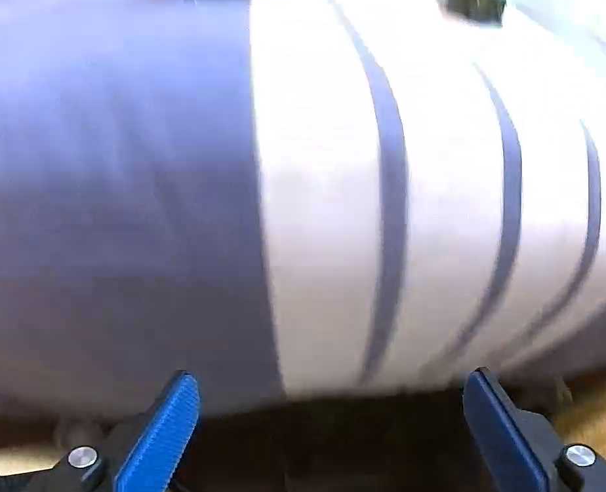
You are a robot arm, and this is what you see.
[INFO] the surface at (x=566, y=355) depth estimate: 0.25 metres
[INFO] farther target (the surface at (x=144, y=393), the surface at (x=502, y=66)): the surface at (x=144, y=393)
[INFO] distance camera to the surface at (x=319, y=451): 0.32 metres
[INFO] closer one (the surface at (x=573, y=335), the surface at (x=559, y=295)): the surface at (x=559, y=295)
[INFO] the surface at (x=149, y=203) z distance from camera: 0.14 metres
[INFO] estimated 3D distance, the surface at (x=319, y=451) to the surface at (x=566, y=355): 0.22 metres
